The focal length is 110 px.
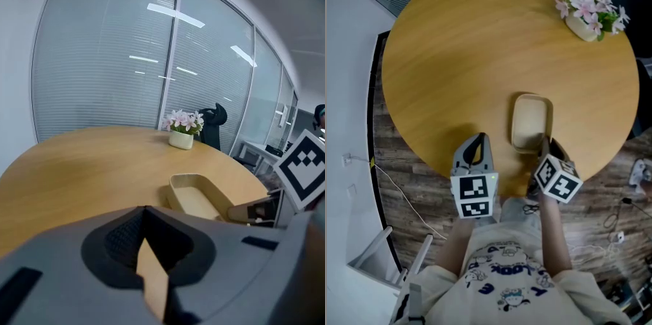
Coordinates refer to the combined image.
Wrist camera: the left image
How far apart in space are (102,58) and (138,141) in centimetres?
65.3

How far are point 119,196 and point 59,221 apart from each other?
0.121 m

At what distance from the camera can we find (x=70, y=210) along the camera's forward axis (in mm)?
147

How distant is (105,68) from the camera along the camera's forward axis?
0.526 m

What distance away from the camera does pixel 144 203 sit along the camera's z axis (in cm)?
21.5

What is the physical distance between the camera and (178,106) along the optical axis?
2.815ft

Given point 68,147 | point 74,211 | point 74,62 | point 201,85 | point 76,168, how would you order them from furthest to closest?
point 201,85 > point 74,62 > point 68,147 > point 76,168 > point 74,211

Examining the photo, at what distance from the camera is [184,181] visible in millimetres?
277

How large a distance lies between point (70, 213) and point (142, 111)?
0.806 meters

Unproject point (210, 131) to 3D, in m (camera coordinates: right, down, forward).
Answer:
(0.386, -0.242, 0.848)

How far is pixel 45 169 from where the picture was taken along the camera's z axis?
0.634ft

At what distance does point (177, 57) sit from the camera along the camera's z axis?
0.643 metres

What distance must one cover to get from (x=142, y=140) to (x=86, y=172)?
347 millimetres

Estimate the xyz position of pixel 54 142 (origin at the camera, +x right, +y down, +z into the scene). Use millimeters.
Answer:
(-454, -80, 326)

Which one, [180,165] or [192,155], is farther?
[192,155]

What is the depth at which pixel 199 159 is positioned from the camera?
48.4 cm

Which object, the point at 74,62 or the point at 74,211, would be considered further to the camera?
the point at 74,62
